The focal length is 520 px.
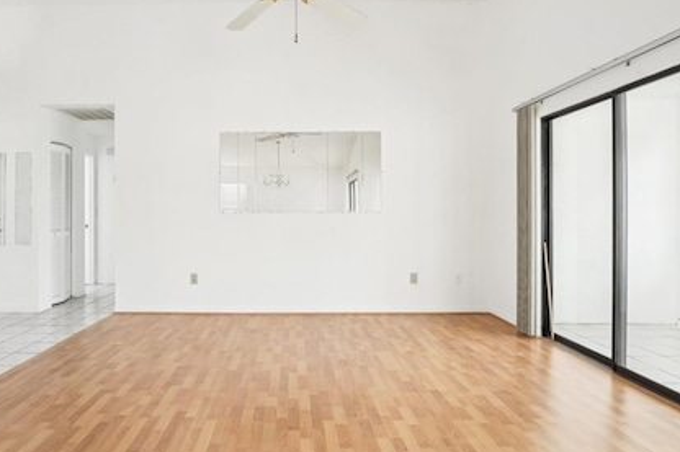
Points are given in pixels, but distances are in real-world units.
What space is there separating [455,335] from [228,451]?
3079 mm

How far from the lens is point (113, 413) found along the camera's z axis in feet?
9.69

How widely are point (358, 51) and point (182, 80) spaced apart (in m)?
2.08

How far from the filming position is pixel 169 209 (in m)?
5.91

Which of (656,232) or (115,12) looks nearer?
(656,232)

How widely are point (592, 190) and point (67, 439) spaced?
4.70 meters

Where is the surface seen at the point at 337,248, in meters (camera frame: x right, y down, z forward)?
(-0.05, 0.26, 6.07)

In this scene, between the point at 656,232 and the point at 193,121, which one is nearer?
the point at 656,232

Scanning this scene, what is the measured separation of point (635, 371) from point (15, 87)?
6699mm

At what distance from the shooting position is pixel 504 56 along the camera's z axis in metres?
5.65

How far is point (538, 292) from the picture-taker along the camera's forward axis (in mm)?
5103

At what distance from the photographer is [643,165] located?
454cm

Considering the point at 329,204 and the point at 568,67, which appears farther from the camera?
the point at 329,204

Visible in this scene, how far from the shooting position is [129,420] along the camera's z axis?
9.41 feet

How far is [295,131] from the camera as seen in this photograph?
19.6 feet

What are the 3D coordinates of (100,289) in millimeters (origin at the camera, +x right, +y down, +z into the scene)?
(-3687, 976, 7715)

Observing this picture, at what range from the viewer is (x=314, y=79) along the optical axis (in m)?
6.00

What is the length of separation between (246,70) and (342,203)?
1901 mm

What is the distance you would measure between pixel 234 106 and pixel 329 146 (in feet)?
3.91

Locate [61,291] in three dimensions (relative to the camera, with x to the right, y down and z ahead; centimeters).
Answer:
(-363, 85, 649)

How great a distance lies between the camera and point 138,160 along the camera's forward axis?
5871 mm
